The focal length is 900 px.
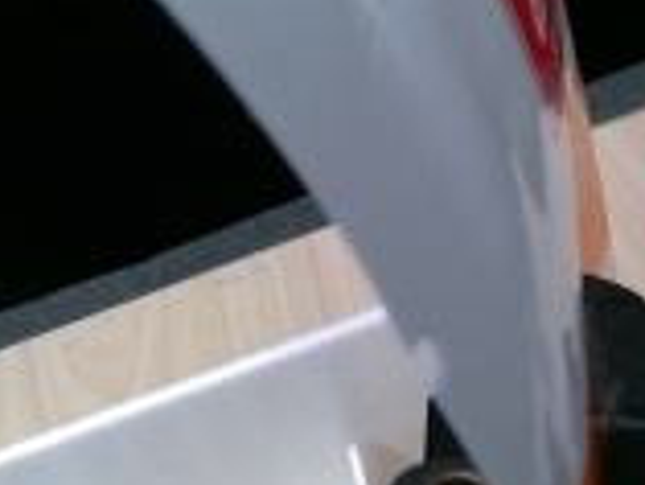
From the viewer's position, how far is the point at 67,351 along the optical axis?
0.359 metres

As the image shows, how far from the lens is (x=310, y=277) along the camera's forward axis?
34.9cm

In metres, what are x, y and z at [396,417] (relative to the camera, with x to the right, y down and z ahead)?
(0.018, 0.042, 0.216)

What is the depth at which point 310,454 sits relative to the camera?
0.712 ft

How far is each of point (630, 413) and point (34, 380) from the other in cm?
31.1

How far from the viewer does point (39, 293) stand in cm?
97.5

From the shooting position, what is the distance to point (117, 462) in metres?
0.205

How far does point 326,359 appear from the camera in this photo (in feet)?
0.658

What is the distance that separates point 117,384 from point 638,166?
213 mm

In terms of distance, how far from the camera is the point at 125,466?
0.679 feet

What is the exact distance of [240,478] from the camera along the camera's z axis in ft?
0.714

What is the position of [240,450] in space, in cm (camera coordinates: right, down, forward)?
(-1.8, 4.8, 21.1)

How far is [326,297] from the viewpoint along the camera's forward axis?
338 millimetres

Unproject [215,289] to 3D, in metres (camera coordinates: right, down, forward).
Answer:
(-0.040, 0.019, 0.359)
